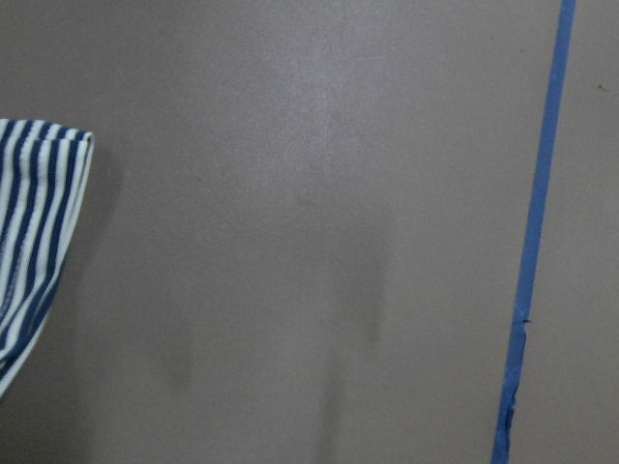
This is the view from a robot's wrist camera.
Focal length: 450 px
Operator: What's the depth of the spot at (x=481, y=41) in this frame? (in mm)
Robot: 244 millimetres
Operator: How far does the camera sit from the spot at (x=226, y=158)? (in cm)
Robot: 19.6 centimetres
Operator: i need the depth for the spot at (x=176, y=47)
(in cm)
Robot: 19.4 centimetres
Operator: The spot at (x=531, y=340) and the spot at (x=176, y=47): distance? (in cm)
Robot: 22.5 centimetres
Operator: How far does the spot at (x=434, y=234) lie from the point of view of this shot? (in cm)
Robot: 22.4 centimetres
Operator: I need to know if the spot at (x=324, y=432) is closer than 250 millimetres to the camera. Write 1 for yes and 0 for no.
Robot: 1
